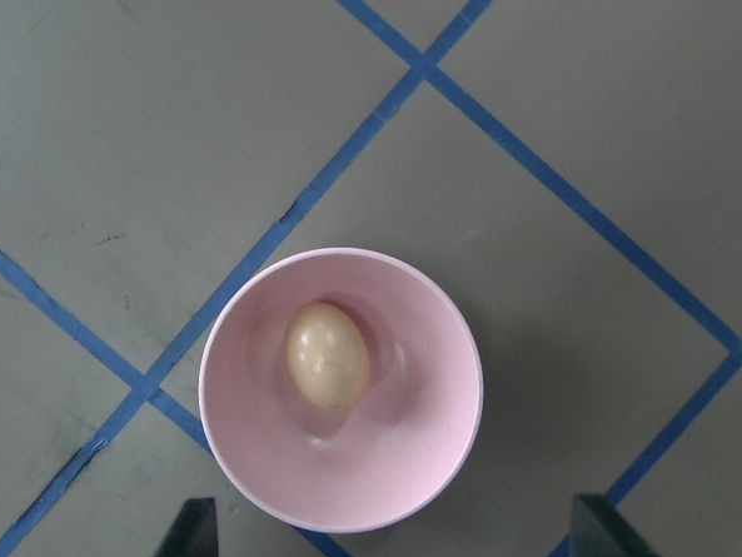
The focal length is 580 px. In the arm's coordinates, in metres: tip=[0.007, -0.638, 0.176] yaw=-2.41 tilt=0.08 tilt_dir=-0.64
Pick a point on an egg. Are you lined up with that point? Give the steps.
Egg: pixel (325, 347)
Going straight down, the gripper lands at: (372, 396)
Error right in the image ≈ -0.025 m
Error up in the image ≈ 0.031 m
Image right, in the arm's axes = (cos(yaw), sin(yaw)) = (cos(-2.41), sin(-2.41)) = (-0.744, -0.668)
Image up, in the arm's axes = (-sin(yaw), cos(yaw)) = (0.668, -0.744)
Move = error right × image right + error up × image up = -0.025 × (-0.744, -0.668) + 0.031 × (0.668, -0.744) = (0.039, -0.006) m
Goal = tip + move = (0.007, -0.638) + (0.039, -0.006) = (0.046, -0.644) m
Length of the move = √(0.039² + (-0.006)²) = 0.039 m
Lined up (within 0.02 m)? 0.039 ≥ 0.02, so no
